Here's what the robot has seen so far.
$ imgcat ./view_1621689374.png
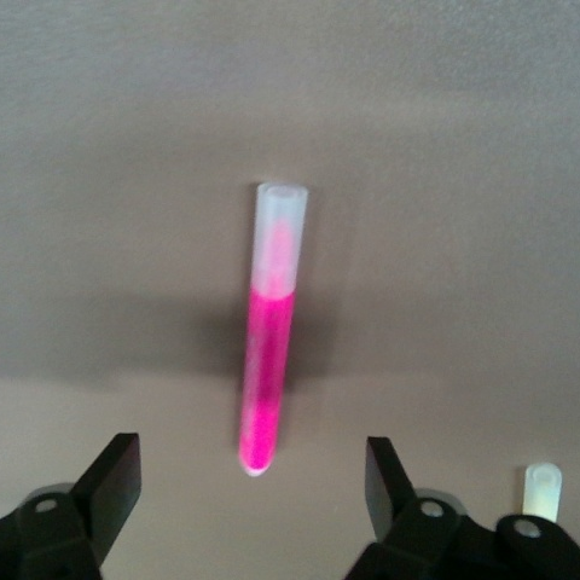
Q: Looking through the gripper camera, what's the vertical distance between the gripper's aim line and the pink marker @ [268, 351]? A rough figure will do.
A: Up: 40 millimetres.
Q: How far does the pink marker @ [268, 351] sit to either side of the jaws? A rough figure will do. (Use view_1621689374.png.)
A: Right: 6 millimetres.
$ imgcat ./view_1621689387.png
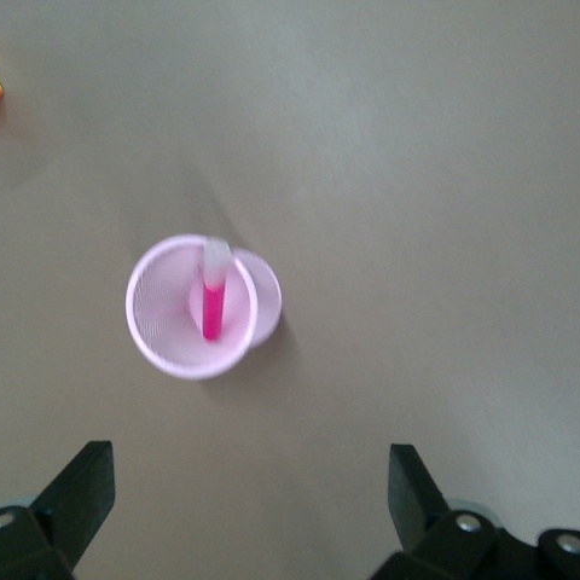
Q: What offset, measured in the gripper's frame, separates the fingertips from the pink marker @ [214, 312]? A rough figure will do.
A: Left: 39 millimetres, up: 34 millimetres, forward: 183 millimetres.
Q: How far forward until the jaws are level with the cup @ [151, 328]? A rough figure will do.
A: About 168 millimetres.
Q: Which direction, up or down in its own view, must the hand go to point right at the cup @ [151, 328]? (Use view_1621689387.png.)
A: Up.
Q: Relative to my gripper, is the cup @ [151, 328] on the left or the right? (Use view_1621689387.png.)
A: Left.
